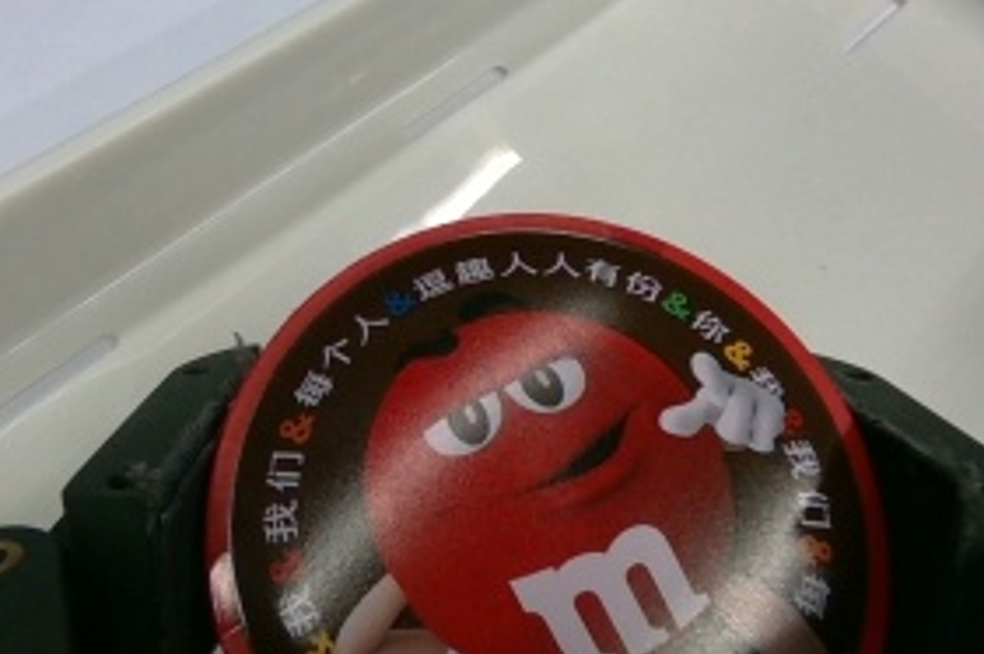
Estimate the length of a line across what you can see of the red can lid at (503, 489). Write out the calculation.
Physical size ≈ 6.4 cm
Edges: (215, 489), (873, 489)
Apparent size = 873 - 215 = 658 px
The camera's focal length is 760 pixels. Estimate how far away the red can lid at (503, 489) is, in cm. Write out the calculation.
Depth = focal length × physical size / apparent size = 760 × 6.4 / 658 = 7.4 cm
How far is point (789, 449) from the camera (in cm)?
7.5
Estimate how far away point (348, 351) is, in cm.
7.5
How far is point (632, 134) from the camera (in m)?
0.193
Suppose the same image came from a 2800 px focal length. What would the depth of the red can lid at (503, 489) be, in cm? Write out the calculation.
Depth = focal length × physical size / apparent size = 2800 × 6.4 / 658 = 27.2 cm
